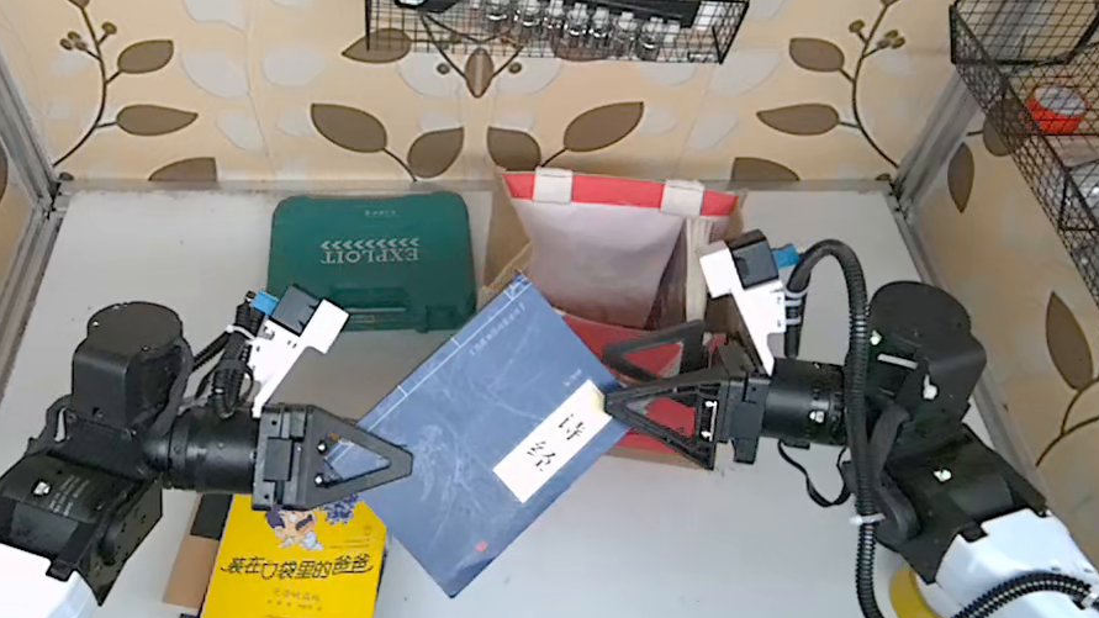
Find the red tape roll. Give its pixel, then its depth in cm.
(1053, 107), 81.8 cm
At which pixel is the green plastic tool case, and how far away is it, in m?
(403, 259), 1.078 m
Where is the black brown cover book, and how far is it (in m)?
(188, 580), 0.791 m
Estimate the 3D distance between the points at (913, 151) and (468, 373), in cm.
87.5
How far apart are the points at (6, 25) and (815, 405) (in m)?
0.973
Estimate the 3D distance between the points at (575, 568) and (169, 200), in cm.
70.4
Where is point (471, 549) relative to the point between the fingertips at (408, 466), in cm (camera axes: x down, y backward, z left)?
5.5, 0.2, -4.2
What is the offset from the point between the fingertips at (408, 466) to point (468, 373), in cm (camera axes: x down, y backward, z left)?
-6.2, -0.8, -4.0
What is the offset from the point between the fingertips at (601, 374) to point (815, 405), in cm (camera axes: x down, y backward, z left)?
1.4, 5.7, -12.9
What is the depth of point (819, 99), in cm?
114.9
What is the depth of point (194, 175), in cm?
124.1
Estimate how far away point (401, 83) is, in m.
1.127
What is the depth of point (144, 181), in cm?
125.4
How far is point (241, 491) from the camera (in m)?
0.582
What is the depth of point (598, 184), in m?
0.908
